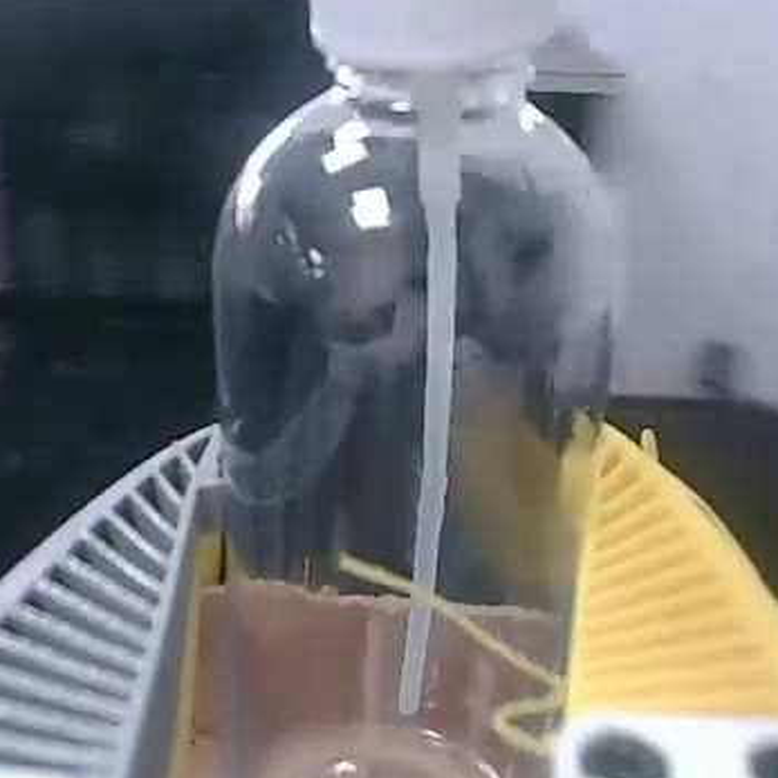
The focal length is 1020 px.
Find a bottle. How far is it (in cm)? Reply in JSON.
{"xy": [413, 265], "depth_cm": 9.3}
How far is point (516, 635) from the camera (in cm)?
10.4
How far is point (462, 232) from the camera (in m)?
0.092
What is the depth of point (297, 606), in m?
0.105
